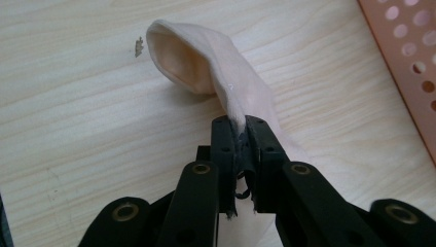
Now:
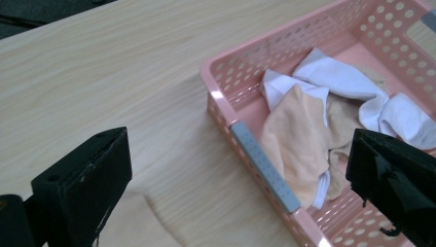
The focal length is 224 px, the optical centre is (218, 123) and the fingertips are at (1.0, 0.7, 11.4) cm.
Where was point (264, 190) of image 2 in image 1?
[414, 111]
